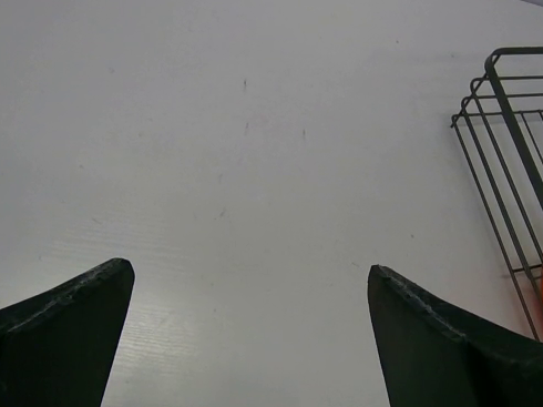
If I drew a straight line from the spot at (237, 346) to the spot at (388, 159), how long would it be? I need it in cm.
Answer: 26.6 cm.
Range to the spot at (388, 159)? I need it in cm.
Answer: 49.6 cm.
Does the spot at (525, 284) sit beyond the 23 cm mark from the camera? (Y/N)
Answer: Y.
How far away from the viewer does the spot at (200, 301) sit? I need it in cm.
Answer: 38.7 cm.
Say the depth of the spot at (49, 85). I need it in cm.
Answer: 43.3 cm.
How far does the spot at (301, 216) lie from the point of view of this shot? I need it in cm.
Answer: 44.2 cm.
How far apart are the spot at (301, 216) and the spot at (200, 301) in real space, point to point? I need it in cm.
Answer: 13.2 cm.
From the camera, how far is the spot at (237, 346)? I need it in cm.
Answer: 38.0 cm.
